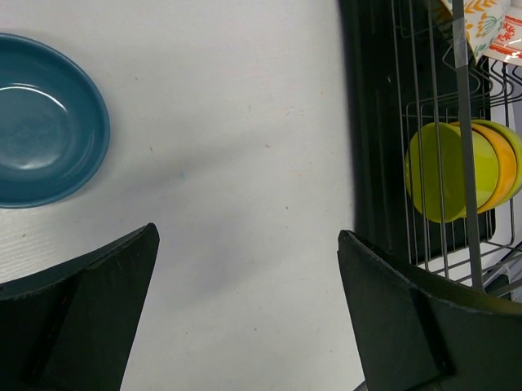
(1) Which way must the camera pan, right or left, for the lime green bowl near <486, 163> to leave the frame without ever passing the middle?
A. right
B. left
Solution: B. left
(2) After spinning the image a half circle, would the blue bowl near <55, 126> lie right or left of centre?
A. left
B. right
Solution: B. right
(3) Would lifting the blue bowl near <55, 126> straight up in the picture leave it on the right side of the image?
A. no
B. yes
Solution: A. no
